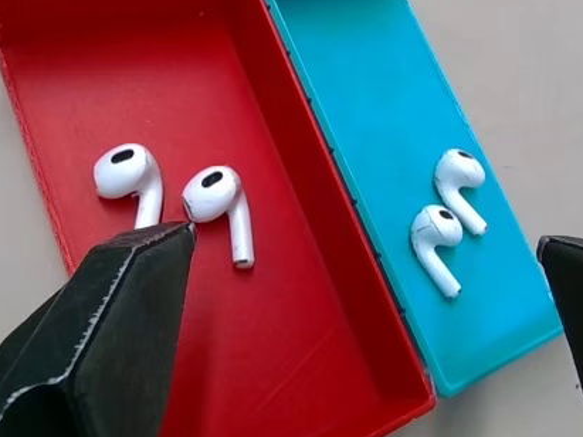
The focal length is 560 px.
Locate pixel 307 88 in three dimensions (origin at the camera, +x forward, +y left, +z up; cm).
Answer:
(15.8, -0.5, 3.7)

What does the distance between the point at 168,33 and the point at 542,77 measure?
15.2 cm

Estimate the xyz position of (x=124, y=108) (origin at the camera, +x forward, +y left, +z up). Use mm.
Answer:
(172, 50, 33)

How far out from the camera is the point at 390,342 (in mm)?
149

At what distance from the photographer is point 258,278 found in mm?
165

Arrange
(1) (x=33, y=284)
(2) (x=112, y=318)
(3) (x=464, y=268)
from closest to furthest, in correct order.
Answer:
(2) (x=112, y=318) < (1) (x=33, y=284) < (3) (x=464, y=268)

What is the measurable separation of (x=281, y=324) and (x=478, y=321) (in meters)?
0.07

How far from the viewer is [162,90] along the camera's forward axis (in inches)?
6.97

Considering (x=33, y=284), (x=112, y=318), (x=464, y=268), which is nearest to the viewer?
(x=112, y=318)

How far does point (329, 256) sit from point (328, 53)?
0.253ft

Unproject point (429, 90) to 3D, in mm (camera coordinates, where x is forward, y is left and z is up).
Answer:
(204, -51, 48)

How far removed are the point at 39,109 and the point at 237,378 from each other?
9.5cm

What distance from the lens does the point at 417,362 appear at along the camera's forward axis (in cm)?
14.1

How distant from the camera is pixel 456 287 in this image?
175 mm

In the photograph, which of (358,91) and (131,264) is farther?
(358,91)

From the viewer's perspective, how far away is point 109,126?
0.17 meters

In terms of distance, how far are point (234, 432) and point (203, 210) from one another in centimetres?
6.0

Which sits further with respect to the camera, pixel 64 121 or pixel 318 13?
pixel 318 13

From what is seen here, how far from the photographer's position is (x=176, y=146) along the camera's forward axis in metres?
0.17

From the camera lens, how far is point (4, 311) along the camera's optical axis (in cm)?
14.9

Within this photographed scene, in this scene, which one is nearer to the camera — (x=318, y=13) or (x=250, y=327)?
(x=250, y=327)

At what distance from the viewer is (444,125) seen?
201 millimetres

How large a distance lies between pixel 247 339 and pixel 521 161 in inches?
4.93
